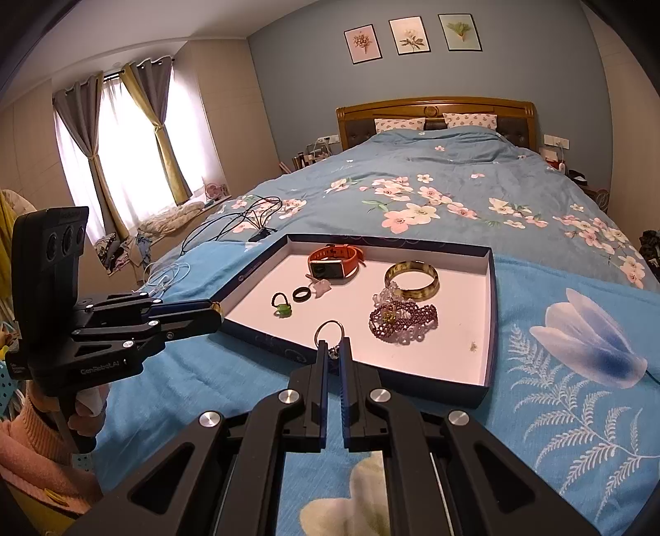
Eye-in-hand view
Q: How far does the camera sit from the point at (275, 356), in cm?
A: 23.5 centimeters
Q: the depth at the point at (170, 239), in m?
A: 1.873 meters
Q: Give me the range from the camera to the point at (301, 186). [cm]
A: 113.6 centimeters
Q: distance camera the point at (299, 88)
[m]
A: 2.057 meters
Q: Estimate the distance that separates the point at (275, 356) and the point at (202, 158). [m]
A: 2.787 meters
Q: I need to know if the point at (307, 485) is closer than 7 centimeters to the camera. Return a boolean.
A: False
